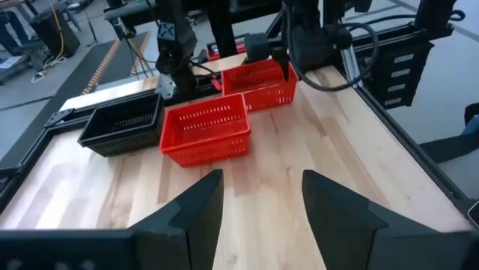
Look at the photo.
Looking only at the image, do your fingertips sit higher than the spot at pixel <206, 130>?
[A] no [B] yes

[A]

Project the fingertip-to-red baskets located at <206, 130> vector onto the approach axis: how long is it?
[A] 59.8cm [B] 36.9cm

[B]

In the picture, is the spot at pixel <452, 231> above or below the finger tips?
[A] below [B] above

[A]

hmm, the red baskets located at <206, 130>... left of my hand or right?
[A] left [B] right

[A]

